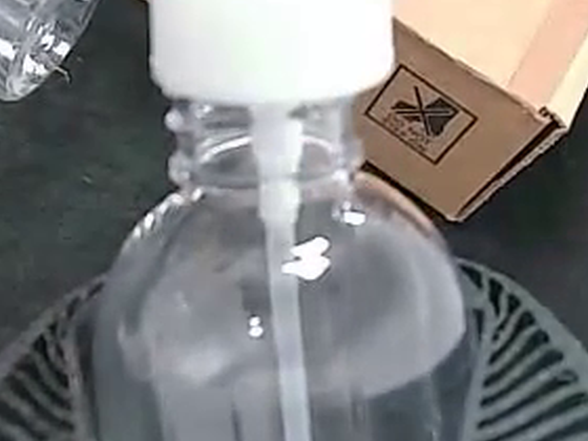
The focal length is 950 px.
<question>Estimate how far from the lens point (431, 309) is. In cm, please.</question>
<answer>10.3</answer>
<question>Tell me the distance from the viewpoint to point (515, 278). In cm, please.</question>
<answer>25.4</answer>
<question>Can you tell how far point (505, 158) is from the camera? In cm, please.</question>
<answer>24.2</answer>
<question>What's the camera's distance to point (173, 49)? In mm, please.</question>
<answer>91</answer>
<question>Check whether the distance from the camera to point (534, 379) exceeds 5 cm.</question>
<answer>yes</answer>
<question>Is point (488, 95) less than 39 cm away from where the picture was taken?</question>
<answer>yes</answer>
